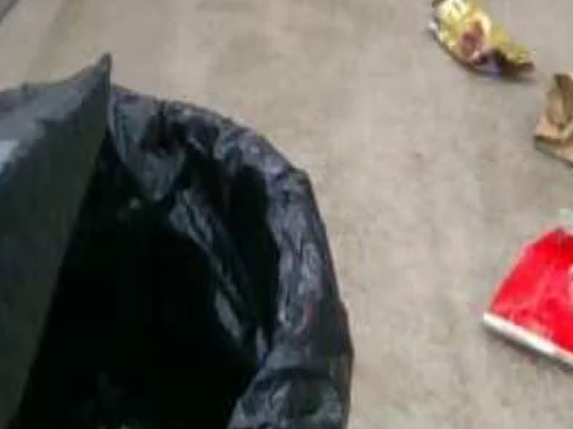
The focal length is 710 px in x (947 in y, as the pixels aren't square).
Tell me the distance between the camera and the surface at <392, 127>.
It's roughly 33.0 inches from the lens.
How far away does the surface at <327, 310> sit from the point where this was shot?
I'd say 10.0 inches.
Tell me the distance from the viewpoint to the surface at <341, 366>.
It's roughly 9.7 inches from the lens.
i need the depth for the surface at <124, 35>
Depth: 41.4 inches.
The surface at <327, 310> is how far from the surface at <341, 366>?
~0.6 inches
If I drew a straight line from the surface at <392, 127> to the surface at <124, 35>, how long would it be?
Straight line: 17.3 inches.
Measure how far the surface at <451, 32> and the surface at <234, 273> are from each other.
27.3 inches or so.
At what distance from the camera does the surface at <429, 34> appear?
About 38.7 inches from the camera.
